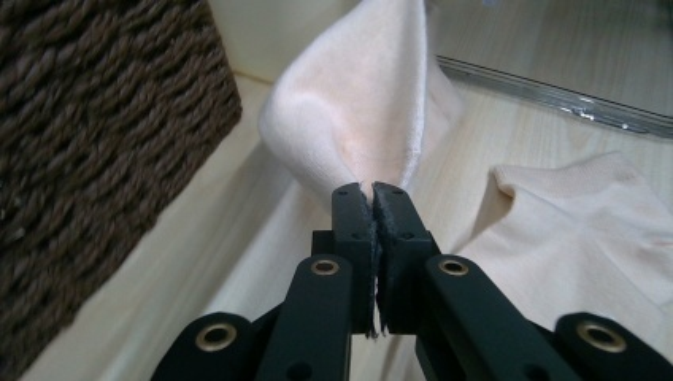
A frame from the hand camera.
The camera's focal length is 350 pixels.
Looking at the point at (510, 218) and the sock located at (357, 103), the camera sits closer to the sock located at (357, 103).
Looking at the point at (49, 38) and the point at (51, 364), the camera sits closer to the point at (49, 38).
Measured from the camera, the point at (173, 235) is 17.1 centimeters away.
Of the point at (413, 318) and the point at (427, 134), the camera is closer to the point at (413, 318).
The camera is separated from the point at (373, 96) by 12.0 centimeters.
